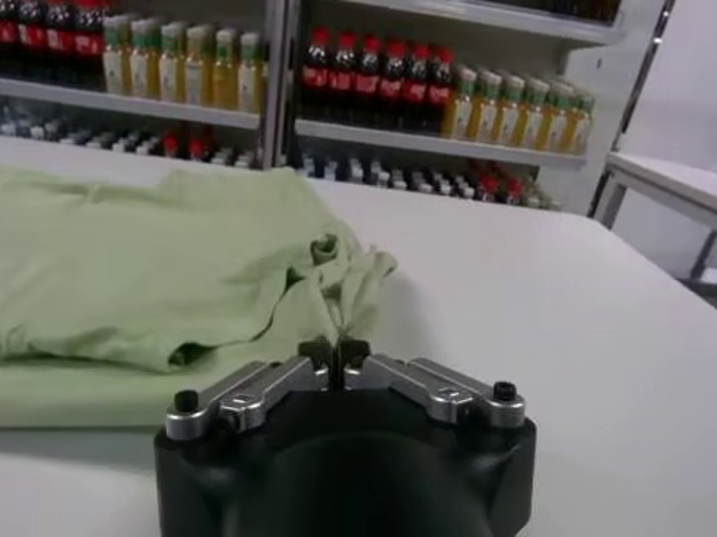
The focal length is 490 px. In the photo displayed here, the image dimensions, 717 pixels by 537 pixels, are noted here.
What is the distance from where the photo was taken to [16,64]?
1.304 metres

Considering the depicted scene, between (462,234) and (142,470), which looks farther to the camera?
(462,234)

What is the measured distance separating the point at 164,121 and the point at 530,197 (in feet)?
3.981

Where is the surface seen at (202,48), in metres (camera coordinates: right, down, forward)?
(-0.432, -0.607, 1.329)

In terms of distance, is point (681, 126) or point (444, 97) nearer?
point (444, 97)

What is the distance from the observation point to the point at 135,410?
9.61 inches

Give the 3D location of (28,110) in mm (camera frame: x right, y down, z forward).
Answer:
(-1091, -523, 1567)

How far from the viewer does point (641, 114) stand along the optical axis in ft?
6.845

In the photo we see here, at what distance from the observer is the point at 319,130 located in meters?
1.379

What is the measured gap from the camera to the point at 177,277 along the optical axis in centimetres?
34.1

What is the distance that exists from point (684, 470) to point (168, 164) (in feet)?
1.929

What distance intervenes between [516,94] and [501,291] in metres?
1.154

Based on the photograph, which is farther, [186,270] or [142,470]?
[186,270]

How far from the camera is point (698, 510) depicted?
0.243 meters

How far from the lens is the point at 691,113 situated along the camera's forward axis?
209.7 centimetres

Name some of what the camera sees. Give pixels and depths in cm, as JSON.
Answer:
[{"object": "shirt", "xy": [94, 261], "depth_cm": 34.8}]

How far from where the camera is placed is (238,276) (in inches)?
13.63

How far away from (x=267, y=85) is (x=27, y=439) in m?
1.177
